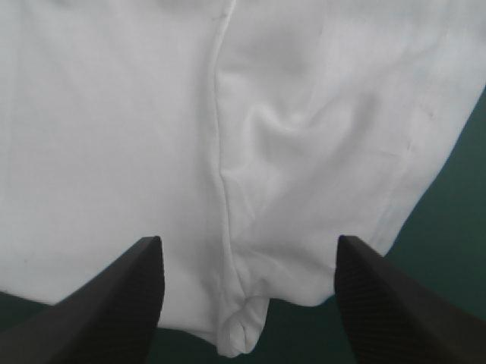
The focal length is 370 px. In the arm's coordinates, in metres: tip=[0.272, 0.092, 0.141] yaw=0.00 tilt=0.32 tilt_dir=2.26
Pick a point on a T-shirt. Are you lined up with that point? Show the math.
T-shirt: at (248, 132)
Where the gripper would land: (271, 214)
Gap right in the image ≈ -0.013 m
Gap up in the image ≈ 0.041 m
Image right, in the arm's axes = (cos(yaw), sin(yaw)) = (cos(0.00), sin(0.00)) = (1.000, 0.000)
Image up, in the arm's axes = (-sin(yaw), cos(yaw)) = (0.000, 1.000)
Move = gap right * image right + gap up * image up = -0.013 * (1.000, 0.000) + 0.041 * (0.000, 1.000) = (-0.013, 0.041) m
Goal = tip + move = (0.272, 0.092) + (-0.013, 0.041) = (0.259, 0.133) m
Length of the move = sqrt((-0.013)^2 + 0.041^2) = 0.043 m
Lined up (within 0.02 m)? 0.043 >= 0.02, so no
